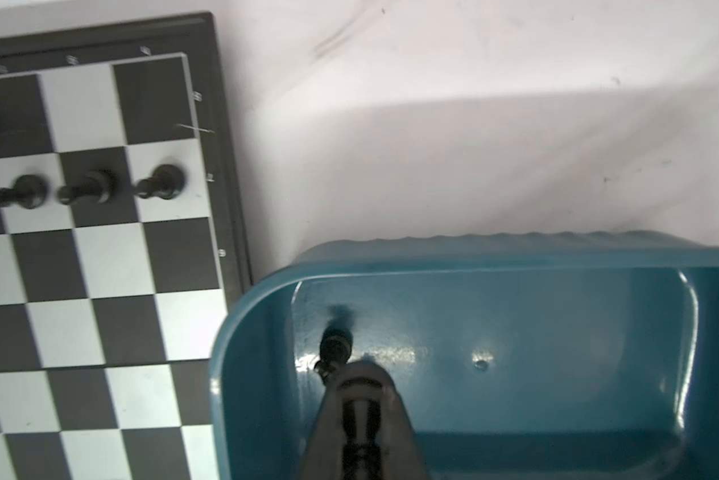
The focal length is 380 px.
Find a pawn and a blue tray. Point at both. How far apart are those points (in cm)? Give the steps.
Pawn: pixel (165, 184), depth ~ 17.4 cm
Blue tray: pixel (639, 383), depth ~ 20.7 cm
Offset in the image plane ~ 26.1 cm
Depth offset = 20.7 - 17.4 = 3.3 cm
Total distance = sqrt(offset in the image plane**2 + depth offset**2) = sqrt(26.1**2 + 3.3**2) = 26.3 cm
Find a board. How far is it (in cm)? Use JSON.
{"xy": [21, 331], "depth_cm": 20.5}
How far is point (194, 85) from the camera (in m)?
0.175
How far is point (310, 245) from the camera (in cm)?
20.7
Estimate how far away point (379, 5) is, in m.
0.182
